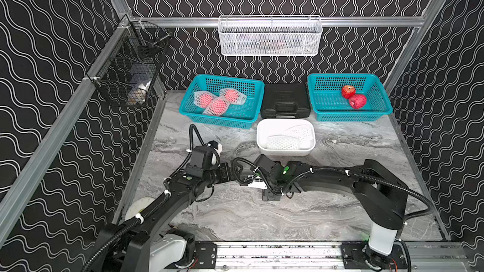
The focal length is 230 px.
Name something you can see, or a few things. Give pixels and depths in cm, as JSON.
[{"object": "netted apple", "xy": [202, 98], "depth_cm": 109.9}, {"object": "white plastic tub", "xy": [277, 136], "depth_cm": 98.3}, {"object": "metal base rail", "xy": [308, 261], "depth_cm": 75.4}, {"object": "black plastic tool case", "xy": [280, 100], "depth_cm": 111.4}]
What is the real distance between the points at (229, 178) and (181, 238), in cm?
21.4
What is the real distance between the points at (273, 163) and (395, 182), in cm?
31.5
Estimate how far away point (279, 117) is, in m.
1.12
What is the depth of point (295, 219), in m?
0.84
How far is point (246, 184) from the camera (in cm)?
77.2
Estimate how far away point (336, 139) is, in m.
1.05
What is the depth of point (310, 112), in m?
1.10
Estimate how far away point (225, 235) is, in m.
0.80
